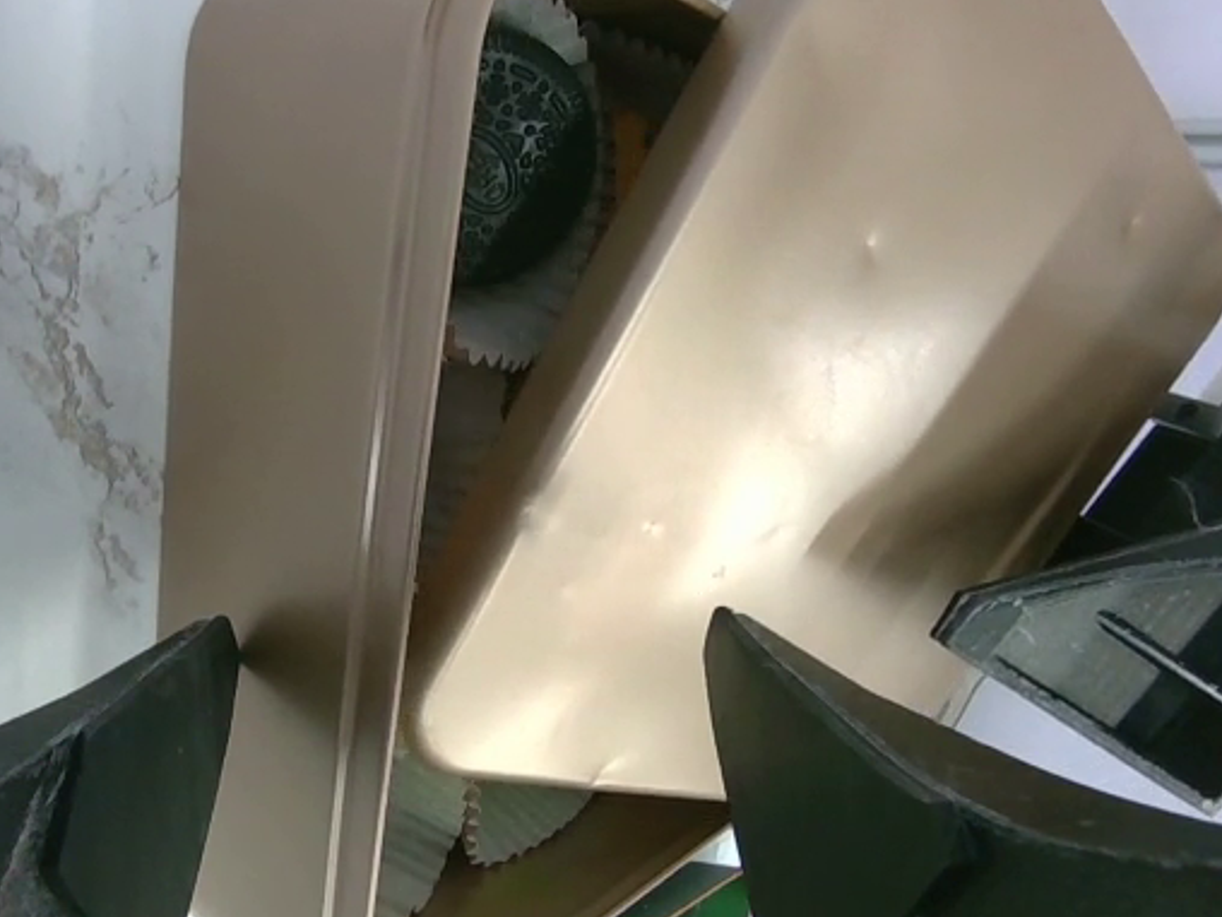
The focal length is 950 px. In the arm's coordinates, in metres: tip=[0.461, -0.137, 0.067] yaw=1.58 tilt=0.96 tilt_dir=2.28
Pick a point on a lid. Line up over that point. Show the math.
Lid: pixel (908, 273)
Going straight down, the gripper lands at: (261, 552)
Offset right in the image ≈ 0.094 m
Offset up in the image ≈ 0.052 m
Image right, in the arm's axes = (cos(yaw), sin(yaw)) = (cos(1.58), sin(1.58)) = (-0.009, 1.000)
Image up, in the arm's axes = (-sin(yaw), cos(yaw)) = (-1.000, -0.009)
Move = offset right * image right + offset up * image up = 0.094 * (-0.009, 1.000) + 0.052 * (-1.000, -0.009) = (-0.053, 0.094) m
Goal = tip + move = (0.461, -0.137) + (-0.053, 0.094) = (0.408, -0.043) m
Length of the move = sqrt((-0.053)^2 + 0.094^2) = 0.108 m
Already lined up (within 0.02 m)? 0.108 >= 0.02, so no
